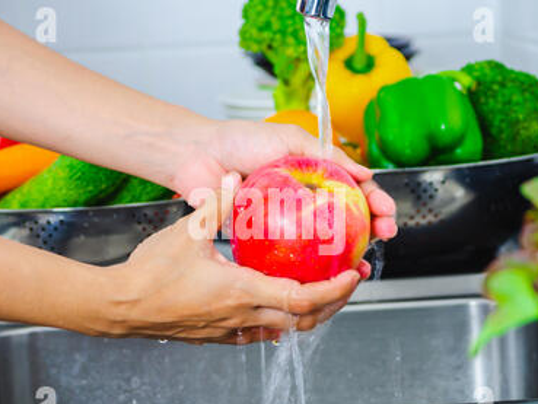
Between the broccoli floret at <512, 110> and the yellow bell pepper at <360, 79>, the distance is 0.122m.
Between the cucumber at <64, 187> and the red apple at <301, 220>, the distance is 0.231m.
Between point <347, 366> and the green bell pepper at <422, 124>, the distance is 0.178m.
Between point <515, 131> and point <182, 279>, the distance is 0.328m.
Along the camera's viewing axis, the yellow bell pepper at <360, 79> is 1.064m out.
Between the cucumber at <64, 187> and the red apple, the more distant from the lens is the cucumber.
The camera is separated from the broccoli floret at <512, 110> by 1.012m.
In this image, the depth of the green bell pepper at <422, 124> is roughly 0.983m.
